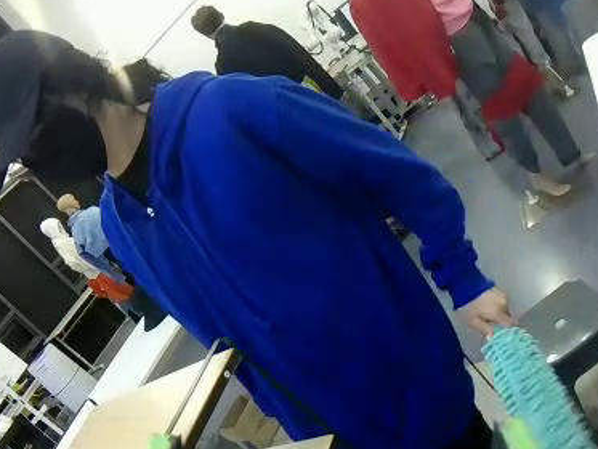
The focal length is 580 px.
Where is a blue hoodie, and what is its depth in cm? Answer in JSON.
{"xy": [262, 242], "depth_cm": 77.4}
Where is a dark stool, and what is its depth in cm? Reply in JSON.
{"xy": [576, 331], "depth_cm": 134.6}
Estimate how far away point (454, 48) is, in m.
2.31
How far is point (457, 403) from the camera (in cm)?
95.1
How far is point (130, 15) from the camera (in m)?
5.32
